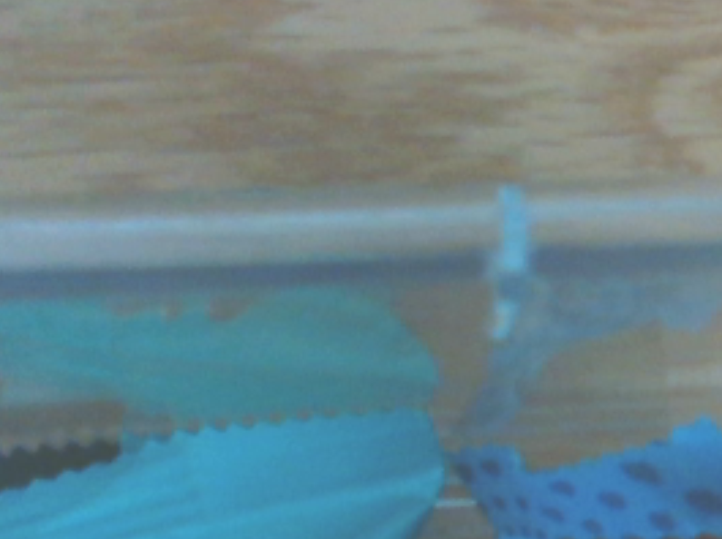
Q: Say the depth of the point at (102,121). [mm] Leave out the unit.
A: 183
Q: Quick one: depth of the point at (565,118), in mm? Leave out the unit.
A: 183
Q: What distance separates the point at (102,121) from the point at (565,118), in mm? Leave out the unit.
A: 50
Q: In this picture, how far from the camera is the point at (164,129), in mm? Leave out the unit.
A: 183
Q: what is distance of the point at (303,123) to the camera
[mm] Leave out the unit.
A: 183
